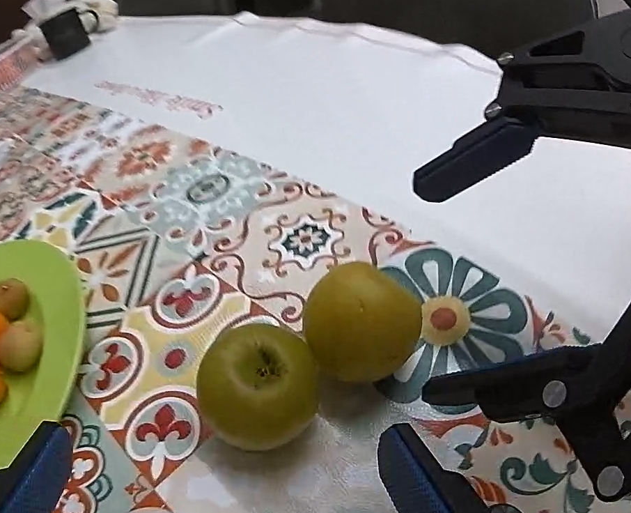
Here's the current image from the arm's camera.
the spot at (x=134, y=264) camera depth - 25.1 cm
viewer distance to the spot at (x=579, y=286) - 20.8 cm
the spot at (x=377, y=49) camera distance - 44.4 cm
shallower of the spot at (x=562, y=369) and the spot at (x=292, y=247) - the spot at (x=562, y=369)
